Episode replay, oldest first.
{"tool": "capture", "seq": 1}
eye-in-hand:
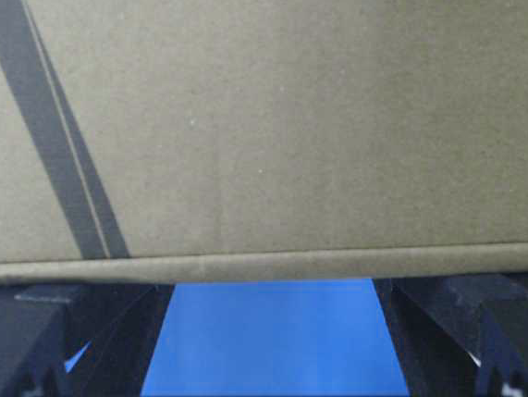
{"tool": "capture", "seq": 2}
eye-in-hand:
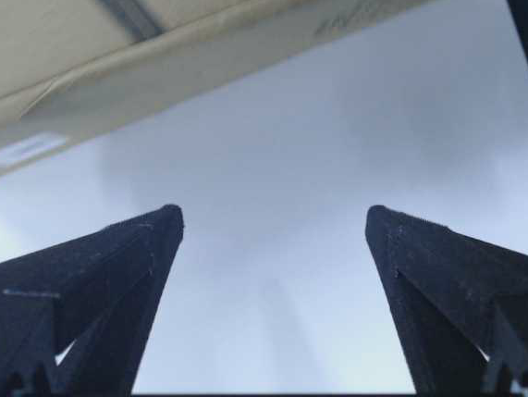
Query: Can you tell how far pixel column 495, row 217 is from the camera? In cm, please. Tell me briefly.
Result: 26 cm from the camera.
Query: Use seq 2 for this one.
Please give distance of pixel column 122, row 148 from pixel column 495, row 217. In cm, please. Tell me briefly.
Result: Close to 16 cm.
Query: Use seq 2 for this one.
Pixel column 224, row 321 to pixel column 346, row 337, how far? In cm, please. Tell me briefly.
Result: 5 cm or so.
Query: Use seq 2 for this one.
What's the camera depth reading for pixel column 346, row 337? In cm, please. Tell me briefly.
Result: About 26 cm.
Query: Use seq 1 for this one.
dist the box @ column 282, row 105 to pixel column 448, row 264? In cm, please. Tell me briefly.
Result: Just about 4 cm.
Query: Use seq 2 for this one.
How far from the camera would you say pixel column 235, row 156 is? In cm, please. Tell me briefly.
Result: Somewhere near 25 cm.
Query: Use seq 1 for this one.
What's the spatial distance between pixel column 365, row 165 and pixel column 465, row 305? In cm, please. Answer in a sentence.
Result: It comes to 3 cm.
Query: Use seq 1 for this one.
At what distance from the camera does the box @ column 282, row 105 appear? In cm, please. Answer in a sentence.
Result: It's 9 cm away.
